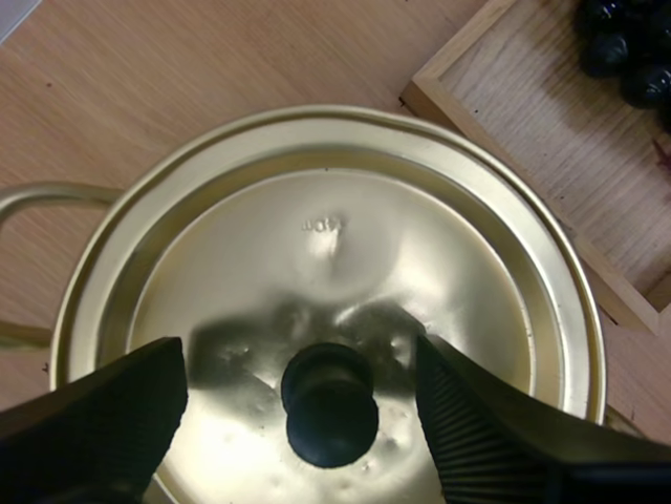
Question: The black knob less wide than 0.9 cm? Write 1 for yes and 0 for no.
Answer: 0

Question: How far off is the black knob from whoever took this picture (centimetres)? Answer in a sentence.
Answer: The black knob lies at roughly 9.8 cm from the camera.

